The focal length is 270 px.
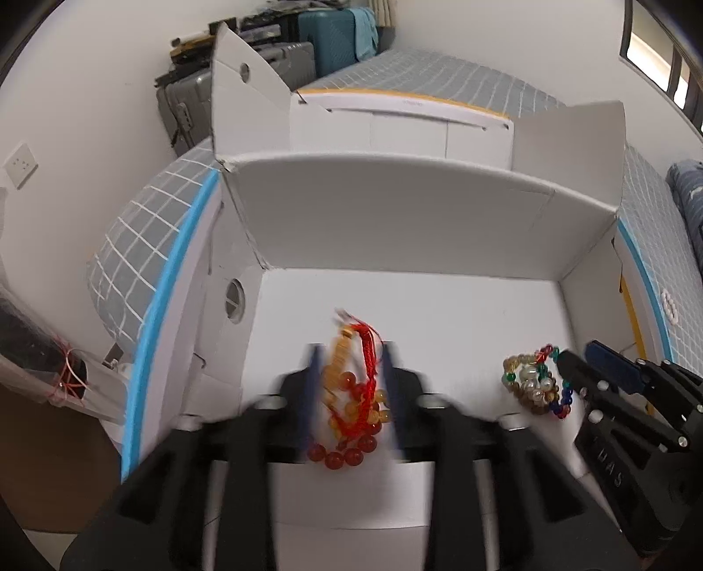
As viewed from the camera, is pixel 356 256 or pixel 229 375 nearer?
pixel 229 375

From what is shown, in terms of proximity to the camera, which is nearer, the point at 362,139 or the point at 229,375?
the point at 229,375

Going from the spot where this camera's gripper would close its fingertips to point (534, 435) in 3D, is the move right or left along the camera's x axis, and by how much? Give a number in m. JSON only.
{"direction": "right", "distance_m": 0.053}

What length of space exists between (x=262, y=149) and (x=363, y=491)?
296 millimetres

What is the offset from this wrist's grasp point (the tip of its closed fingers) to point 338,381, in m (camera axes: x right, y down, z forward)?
(-0.009, 0.034, 0.061)

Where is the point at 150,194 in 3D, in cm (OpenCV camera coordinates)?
(-30.6, -14.5, 31.3)

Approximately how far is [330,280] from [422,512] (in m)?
0.214

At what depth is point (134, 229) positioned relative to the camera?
0.277 m

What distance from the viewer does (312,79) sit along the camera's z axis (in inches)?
26.47

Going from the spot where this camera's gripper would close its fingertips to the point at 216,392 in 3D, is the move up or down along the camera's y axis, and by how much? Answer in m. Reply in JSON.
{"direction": "down", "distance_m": 0.033}

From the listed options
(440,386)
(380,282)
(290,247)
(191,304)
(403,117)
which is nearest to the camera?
(191,304)

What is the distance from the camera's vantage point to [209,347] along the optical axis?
0.488 ft

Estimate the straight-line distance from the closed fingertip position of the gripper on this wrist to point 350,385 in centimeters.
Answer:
6.9

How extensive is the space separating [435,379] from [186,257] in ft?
0.631

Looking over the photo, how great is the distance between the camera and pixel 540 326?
220 millimetres

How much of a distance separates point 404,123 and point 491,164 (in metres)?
0.147

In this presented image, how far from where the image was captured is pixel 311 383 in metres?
0.090

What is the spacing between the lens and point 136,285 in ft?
0.792

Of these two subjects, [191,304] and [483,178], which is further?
[483,178]

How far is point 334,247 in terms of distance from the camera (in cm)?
22.2

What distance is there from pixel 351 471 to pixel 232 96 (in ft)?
0.951

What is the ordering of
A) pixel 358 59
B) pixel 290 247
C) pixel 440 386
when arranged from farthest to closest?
pixel 358 59
pixel 290 247
pixel 440 386

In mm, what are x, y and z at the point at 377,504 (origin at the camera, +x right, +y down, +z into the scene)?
(20, 156, 149)

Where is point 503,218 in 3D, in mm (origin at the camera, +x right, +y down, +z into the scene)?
(119, -55, 181)

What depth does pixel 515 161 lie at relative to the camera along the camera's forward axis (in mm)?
333

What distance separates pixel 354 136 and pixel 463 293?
25.9 cm

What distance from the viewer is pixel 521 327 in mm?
220
